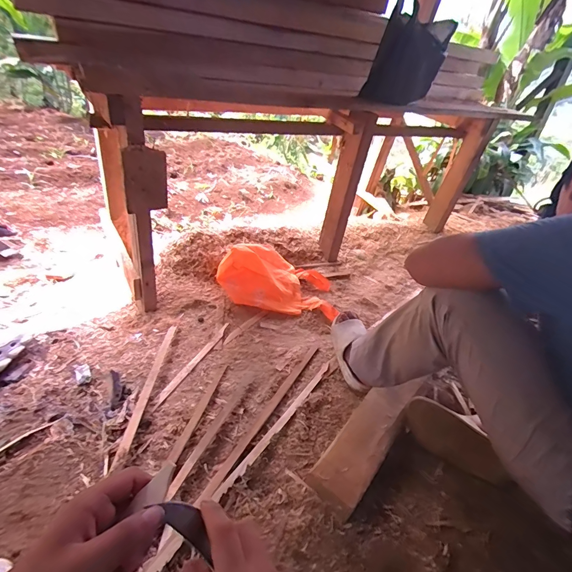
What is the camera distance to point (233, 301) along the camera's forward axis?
1.340 metres

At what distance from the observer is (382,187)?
251.2cm

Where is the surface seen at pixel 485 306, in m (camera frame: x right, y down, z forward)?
(0.371, 0.038, 0.646)

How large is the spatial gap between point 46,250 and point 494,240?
8.757 feet

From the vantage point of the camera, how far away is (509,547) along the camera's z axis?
77.1 centimetres

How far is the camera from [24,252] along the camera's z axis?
2241 millimetres

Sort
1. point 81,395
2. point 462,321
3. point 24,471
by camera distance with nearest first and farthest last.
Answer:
point 462,321
point 24,471
point 81,395

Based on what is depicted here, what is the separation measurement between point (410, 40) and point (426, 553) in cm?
148.9

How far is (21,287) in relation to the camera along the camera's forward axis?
1756mm

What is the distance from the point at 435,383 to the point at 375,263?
823mm

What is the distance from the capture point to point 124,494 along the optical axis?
0.287 meters

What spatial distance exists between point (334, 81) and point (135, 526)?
1.944 m

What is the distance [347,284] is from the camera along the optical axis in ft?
5.332

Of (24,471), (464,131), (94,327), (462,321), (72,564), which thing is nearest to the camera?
(72,564)

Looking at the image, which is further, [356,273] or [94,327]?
[356,273]

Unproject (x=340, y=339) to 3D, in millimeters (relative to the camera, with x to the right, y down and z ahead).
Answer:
(184, 179, 1168)

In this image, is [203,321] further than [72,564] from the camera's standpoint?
Yes

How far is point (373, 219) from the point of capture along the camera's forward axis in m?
2.301

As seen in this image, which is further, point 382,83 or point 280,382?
point 382,83

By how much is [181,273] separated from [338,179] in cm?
77.6

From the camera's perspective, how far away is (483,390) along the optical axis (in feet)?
2.190

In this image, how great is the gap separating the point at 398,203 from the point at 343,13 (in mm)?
1466

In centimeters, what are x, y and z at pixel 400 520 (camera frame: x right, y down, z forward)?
(26.3, 53.8, 79.7)
